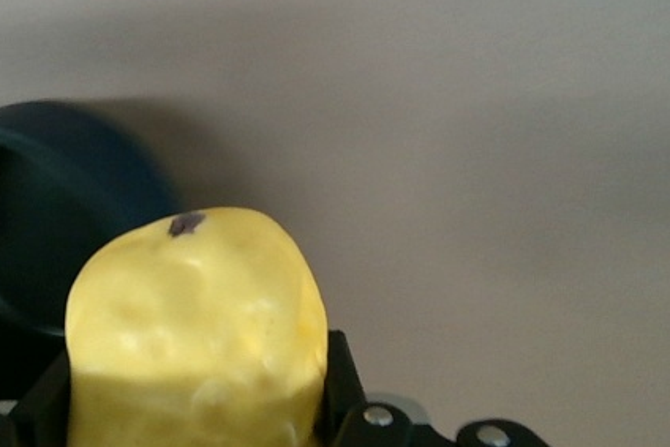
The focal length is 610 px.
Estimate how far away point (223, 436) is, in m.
0.122
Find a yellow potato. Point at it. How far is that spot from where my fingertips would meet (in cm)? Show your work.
Where the fingertips would meet: pixel (205, 359), depth ≈ 16.4 cm
Yellow potato: pixel (198, 315), depth ≈ 12.8 cm
Forward = object depth - fingertip depth = 12.8 - 16.4 = -3.6 cm
Right of the fingertips ≈ 0.1 cm
Down from the fingertips ≈ -2.2 cm
Distance = √(forward² + right² + down²) = √((-3.6)² + 0.1² + (-2.2)²) = 4.2 cm
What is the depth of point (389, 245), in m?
0.332
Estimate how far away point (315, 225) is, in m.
0.337
